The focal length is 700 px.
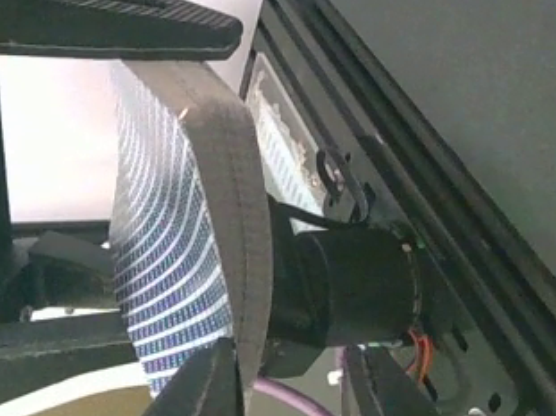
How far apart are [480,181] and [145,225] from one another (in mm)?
248

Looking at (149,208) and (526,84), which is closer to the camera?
(149,208)

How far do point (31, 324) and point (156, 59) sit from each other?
72 mm

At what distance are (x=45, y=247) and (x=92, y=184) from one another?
50.8 cm

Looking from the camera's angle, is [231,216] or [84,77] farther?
[84,77]

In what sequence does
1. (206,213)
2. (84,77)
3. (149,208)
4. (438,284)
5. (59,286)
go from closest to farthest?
(206,213) → (149,208) → (59,286) → (438,284) → (84,77)

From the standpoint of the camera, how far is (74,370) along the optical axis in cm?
15.8

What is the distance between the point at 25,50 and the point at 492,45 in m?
0.266

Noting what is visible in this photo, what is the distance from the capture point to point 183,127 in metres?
0.104

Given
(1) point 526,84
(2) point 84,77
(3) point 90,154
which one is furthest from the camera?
(3) point 90,154

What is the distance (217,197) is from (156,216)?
0.028 meters

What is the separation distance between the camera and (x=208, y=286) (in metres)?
0.113

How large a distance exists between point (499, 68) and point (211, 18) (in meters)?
0.232

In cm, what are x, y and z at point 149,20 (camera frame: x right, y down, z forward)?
(-2.4, -3.5, 12.8)

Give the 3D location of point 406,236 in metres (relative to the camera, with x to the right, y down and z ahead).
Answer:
(0.070, 0.015, 0.385)

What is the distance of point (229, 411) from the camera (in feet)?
0.275

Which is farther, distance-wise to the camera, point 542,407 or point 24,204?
point 24,204

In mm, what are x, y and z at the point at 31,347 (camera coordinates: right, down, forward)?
(-54, 30, 155)

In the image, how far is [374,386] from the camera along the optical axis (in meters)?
0.079

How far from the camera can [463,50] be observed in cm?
35.8

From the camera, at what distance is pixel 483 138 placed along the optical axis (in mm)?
347

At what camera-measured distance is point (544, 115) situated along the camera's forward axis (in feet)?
1.012

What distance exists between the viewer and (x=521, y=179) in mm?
324
